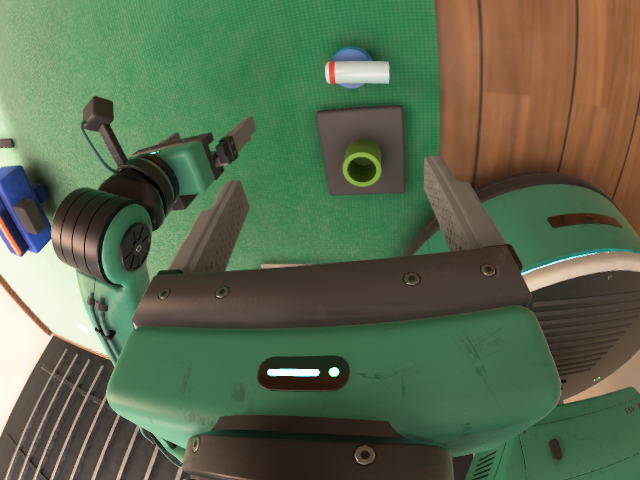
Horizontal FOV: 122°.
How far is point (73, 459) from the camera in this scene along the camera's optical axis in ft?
3.916

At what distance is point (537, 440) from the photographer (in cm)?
23.5

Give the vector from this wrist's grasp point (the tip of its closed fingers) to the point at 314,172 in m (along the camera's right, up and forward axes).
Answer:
(-0.017, 0.091, 0.376)

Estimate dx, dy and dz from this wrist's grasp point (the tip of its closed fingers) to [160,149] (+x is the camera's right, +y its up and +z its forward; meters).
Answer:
(-0.172, 0.062, 0.110)

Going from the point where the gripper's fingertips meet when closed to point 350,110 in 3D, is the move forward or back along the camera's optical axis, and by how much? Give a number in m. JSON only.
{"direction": "forward", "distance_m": 0.273}

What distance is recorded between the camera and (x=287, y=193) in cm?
57.8

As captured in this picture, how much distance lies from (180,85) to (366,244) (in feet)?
1.601

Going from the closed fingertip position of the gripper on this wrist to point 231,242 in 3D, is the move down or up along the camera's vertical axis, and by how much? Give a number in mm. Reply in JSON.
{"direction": "down", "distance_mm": 33}

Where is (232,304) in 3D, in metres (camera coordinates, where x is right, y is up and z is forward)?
(-0.023, -0.017, 0.075)

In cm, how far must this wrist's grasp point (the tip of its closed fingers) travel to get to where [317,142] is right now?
36.3

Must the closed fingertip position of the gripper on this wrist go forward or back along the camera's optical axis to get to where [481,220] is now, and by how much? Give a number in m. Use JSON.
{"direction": "back", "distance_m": 0.060}

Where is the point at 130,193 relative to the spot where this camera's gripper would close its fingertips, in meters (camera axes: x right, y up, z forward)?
(-0.169, 0.008, 0.058)

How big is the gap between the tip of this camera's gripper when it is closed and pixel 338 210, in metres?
0.425

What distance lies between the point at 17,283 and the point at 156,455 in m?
1.696

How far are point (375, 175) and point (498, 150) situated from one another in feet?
0.767

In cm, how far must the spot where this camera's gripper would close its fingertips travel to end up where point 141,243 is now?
15.8

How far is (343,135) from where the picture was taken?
1.519 feet

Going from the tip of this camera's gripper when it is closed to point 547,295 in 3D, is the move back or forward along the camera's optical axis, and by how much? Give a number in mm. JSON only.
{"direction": "forward", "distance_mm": 120}

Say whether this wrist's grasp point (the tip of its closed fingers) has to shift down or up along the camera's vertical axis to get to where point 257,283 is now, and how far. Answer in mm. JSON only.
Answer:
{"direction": "down", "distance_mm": 44}

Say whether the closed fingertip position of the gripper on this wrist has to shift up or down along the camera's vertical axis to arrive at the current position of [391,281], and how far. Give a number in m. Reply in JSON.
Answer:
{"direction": "down", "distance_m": 0.042}
